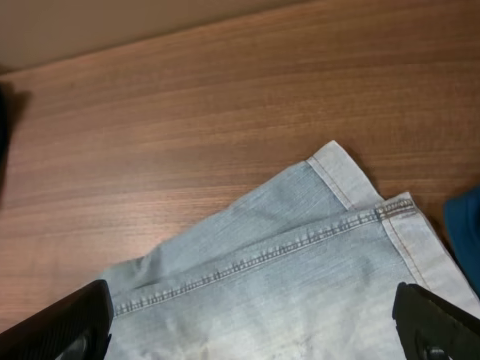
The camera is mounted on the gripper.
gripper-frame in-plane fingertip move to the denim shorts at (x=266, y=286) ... Right 1 cm / down 16 cm.
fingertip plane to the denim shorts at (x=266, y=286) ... 17 cm.
